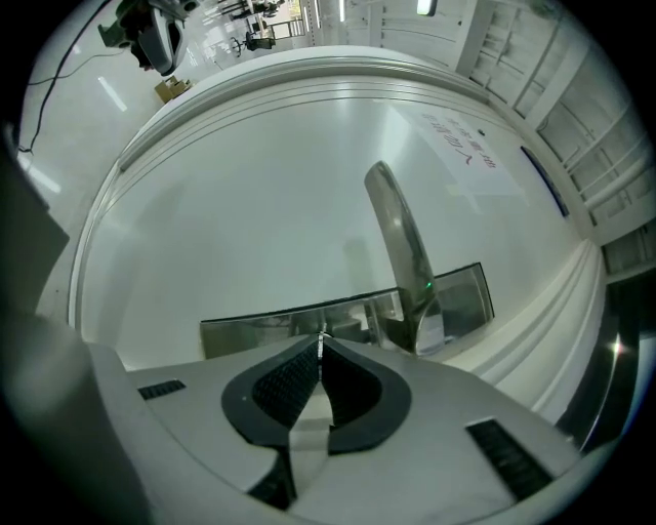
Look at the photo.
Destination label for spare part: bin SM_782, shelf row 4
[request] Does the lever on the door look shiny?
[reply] Yes, it does.
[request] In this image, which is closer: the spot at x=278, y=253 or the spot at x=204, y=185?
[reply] the spot at x=278, y=253
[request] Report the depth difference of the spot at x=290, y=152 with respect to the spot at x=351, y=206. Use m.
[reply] 0.033 metres
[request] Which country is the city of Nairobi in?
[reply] Kenya
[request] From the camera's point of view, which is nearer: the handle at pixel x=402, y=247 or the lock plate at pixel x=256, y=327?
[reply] the handle
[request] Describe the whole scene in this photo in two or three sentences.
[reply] A wide-angle camera looks past a pale gripper with black pads toward a white door. The door has a shiny metal lever on a long metal plate, and a sheet with reddish characters. Around it are a glossy floor with some equipment and a white ceiling with beams.
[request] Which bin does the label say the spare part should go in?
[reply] The spare part should go in bin SM_782.
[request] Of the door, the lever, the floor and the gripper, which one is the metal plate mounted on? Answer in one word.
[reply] Door
